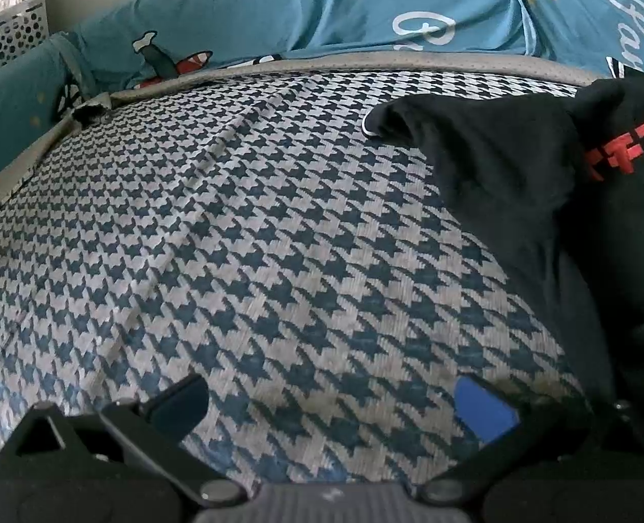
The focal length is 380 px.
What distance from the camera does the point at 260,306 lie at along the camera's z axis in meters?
0.192

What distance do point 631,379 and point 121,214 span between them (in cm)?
35.2

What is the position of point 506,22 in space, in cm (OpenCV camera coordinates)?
(21.9, -29.6, 35.4)

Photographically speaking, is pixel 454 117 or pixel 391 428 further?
pixel 454 117

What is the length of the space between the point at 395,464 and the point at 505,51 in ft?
1.522

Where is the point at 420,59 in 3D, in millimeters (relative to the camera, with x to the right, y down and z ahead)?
(112, -239, 390)

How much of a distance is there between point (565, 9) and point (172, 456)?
54.6cm

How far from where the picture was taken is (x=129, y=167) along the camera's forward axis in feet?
1.093

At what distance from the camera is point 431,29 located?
38.7cm

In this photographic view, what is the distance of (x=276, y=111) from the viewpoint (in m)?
0.353

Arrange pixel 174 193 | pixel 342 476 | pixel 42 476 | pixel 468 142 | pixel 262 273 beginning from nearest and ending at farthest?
pixel 42 476 → pixel 342 476 → pixel 262 273 → pixel 468 142 → pixel 174 193

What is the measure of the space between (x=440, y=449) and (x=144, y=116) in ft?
1.558

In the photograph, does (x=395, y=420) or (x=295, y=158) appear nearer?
(x=395, y=420)

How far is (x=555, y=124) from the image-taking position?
0.216m

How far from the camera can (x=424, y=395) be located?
0.478ft

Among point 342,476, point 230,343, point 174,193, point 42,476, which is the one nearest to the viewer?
point 42,476

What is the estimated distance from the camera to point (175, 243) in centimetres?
23.5

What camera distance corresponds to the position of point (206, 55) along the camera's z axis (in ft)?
1.535

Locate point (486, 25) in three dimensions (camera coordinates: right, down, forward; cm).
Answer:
(19.7, -29.4, 36.7)

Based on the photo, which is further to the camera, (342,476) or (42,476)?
(342,476)

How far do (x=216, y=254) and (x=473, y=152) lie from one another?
17.7 centimetres

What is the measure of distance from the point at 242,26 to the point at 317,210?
14.44 inches

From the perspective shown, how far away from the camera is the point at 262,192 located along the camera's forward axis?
265 millimetres
